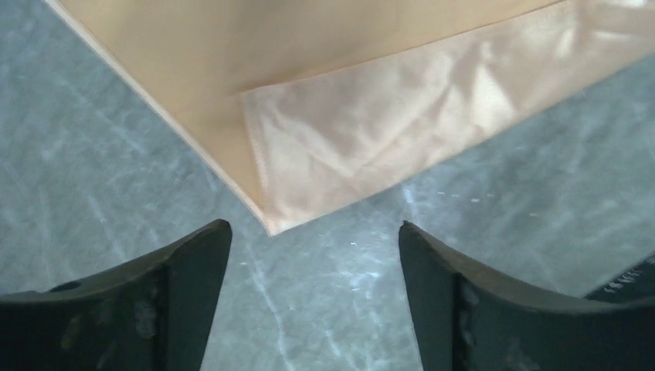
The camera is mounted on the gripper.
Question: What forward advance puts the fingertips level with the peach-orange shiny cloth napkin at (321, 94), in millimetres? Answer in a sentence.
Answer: The peach-orange shiny cloth napkin at (321, 94) lies ahead of the gripper tips, along the gripper axis, by 115 mm.

